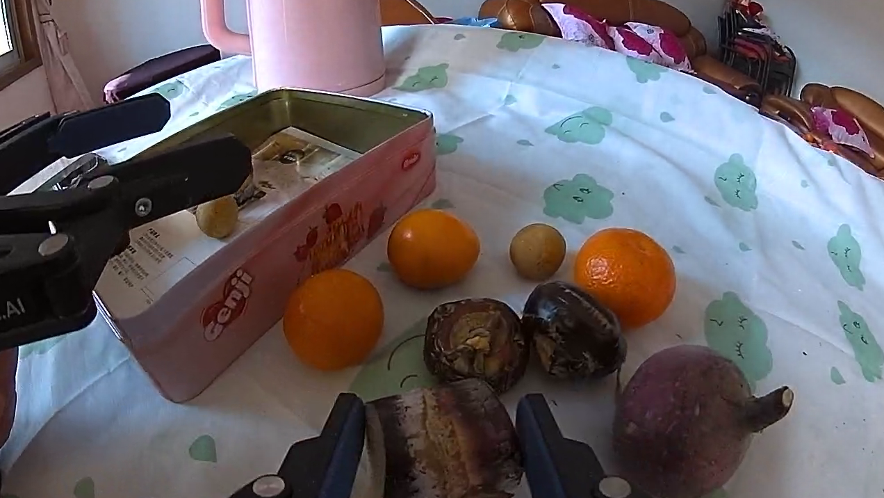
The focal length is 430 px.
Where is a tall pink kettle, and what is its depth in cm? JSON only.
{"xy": [314, 21], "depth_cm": 31.8}
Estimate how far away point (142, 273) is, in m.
0.196
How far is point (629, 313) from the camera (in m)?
0.164
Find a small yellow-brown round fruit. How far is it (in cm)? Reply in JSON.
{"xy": [538, 247], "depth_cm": 18.8}
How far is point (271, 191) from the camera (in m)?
0.254
